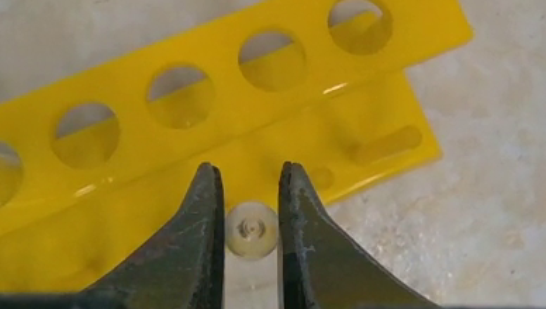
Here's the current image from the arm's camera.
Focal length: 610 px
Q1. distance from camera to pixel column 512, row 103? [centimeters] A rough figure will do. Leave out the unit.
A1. 30

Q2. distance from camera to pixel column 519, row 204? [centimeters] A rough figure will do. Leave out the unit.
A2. 29

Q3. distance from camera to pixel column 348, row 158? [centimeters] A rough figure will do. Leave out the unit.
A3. 27

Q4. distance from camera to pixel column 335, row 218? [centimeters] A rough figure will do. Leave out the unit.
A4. 28

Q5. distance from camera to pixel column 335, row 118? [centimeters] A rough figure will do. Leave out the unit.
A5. 27

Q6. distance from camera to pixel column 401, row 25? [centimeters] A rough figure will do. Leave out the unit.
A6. 20

